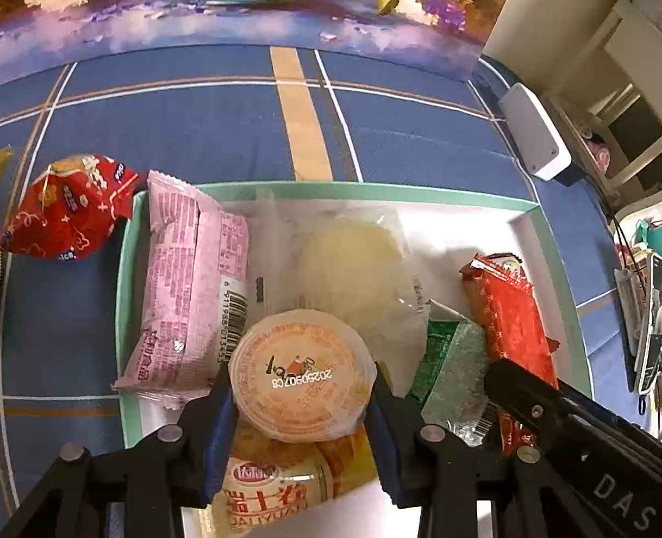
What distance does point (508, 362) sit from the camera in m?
0.12

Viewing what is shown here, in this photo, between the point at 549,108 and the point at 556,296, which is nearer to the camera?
the point at 556,296

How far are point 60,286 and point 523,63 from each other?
2.197ft

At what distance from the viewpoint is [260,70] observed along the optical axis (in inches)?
9.59

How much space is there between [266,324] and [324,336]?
0.02 m

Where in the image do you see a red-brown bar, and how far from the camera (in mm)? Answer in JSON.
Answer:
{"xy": [510, 314], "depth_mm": 161}

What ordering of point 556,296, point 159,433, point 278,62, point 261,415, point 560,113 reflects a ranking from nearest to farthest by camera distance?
point 159,433, point 261,415, point 556,296, point 278,62, point 560,113

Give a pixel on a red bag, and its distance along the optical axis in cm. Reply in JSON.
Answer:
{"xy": [73, 211], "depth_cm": 12.1}

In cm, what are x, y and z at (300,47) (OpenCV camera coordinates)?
(-2.4, -21.6, 27.1)

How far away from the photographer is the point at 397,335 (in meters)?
0.16

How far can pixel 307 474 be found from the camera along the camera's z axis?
0.330ft

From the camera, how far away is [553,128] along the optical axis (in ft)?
0.92

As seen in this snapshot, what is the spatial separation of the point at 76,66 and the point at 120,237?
0.695 feet

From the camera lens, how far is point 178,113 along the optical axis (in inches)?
8.00

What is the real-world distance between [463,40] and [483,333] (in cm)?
32.4

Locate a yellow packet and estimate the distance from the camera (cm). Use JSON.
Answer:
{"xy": [276, 488], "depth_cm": 9.7}

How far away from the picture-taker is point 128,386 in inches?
4.01

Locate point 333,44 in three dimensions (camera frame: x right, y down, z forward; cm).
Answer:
(0.8, -22.2, 27.6)

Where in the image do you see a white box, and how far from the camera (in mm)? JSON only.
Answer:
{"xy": [534, 130], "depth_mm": 291}

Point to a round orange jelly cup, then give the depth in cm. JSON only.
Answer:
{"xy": [303, 373], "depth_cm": 10.3}

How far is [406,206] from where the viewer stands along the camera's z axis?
0.21 meters

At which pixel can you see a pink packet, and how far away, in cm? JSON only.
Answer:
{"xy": [190, 286], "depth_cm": 11.9}

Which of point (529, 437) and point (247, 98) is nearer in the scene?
point (529, 437)
